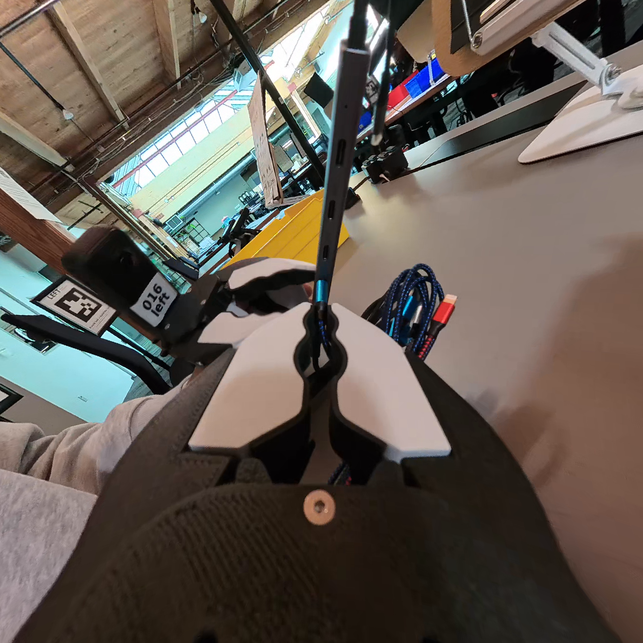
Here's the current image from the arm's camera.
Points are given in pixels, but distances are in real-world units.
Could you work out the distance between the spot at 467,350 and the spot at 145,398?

13.6 inches

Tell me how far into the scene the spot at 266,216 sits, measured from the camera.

74.7 inches

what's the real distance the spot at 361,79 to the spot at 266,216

77.8 inches

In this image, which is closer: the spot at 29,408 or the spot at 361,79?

the spot at 361,79

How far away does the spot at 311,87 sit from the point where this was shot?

92.8 inches

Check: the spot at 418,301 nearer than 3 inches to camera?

no

